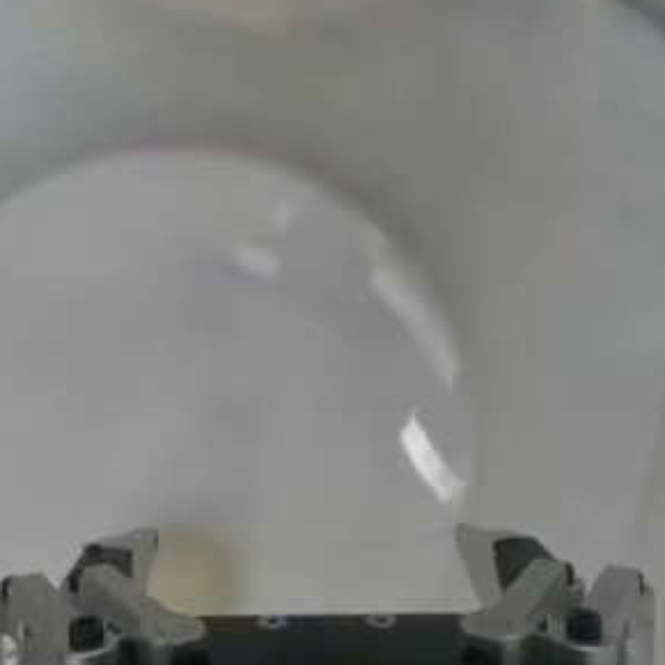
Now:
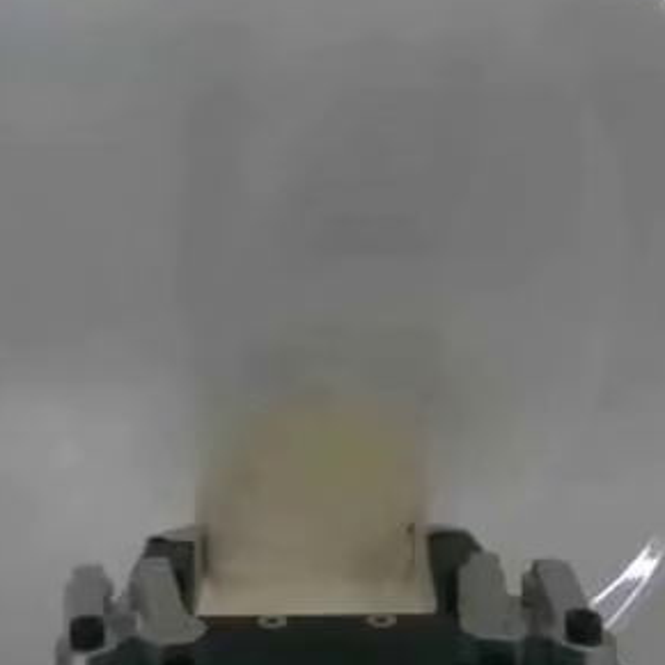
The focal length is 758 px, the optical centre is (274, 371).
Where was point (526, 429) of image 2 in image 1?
[307, 576]
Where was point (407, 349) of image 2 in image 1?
[247, 517]
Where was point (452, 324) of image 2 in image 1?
[276, 508]
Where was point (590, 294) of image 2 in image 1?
[359, 506]
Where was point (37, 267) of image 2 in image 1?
[52, 433]
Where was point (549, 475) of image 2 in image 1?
[315, 606]
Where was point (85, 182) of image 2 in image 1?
[90, 393]
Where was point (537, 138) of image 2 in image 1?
[345, 415]
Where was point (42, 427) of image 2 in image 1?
[30, 521]
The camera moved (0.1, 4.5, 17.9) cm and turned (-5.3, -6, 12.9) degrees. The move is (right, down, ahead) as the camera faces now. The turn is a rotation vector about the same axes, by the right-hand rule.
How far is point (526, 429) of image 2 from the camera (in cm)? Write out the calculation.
Same point in image 1: (307, 576)
Lens distortion: small
Without the rotation = (307, 576) rotated by (5.3, 6, -12.9) degrees = (422, 484)
Disparity in x = 422 - 526 = -104 px
Pixels from centre = 422 - 274 = 148 px
Depth = (focal length · move right - pixels from centre · move ahead) / disparity = (758 · 0.1 - 148 · 17.9) / (-104) = (75.8 - 2649.2) / (-104) = -2573.4 / (-104) = 24.7 cm
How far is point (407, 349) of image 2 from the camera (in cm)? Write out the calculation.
Same point in image 1: (247, 517)
Lens distortion: small
Without the rotation = (247, 517) rotated by (5.3, 6, -12.9) degrees = (351, 440)
Disparity in y = 440 - 349 = 91 px
Pixels from centre = 440 - 371 = 69 px
Depth = (focal length · move down - pixels from centre · move ahead) / disparity = (758 · 4.5 - 69 · 17.9) / 91 = (3411 - 1235.1) / 91 = 2175.9 / 91 = 23.9 cm
